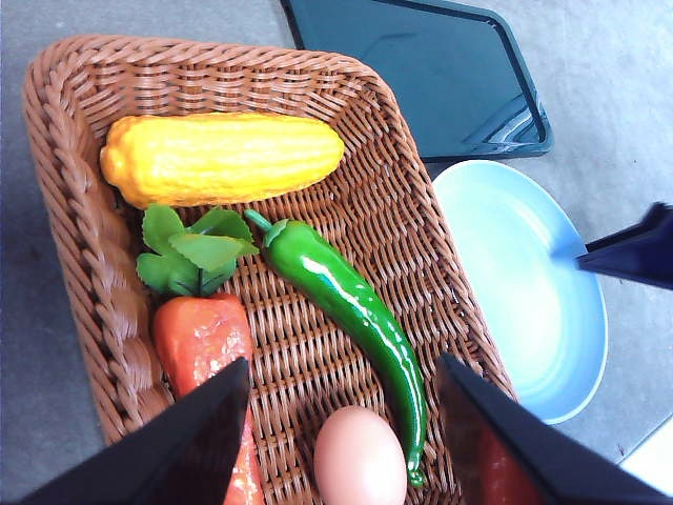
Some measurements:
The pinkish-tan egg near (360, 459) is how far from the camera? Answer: Roughly 22.6 cm
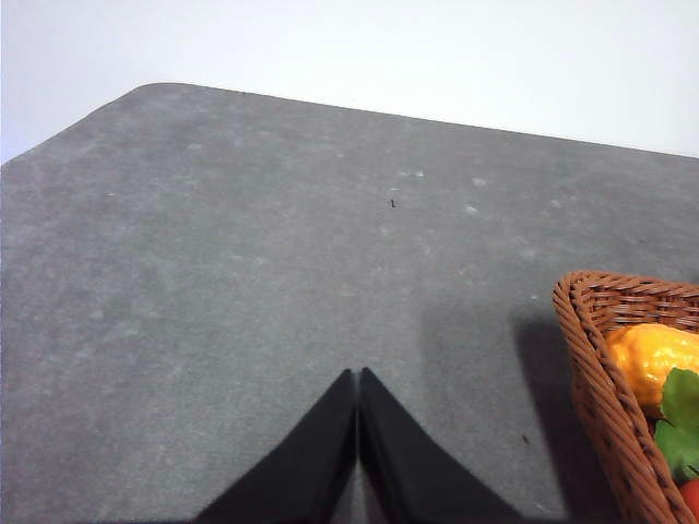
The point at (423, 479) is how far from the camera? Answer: Roughly 7.7 cm
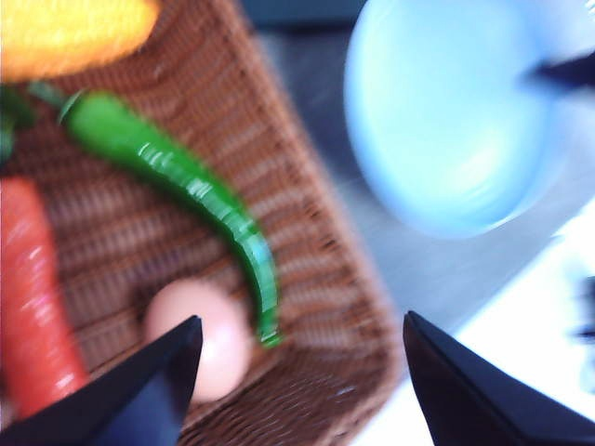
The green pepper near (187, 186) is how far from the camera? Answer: Roughly 21.3 cm
